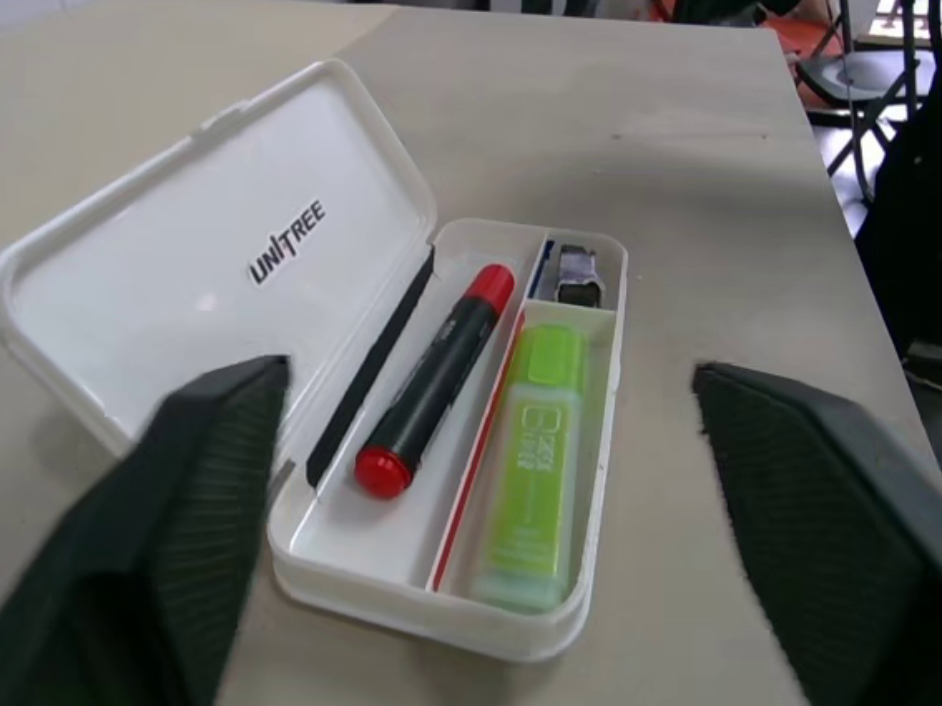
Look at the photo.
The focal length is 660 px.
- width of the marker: 1.8 cm
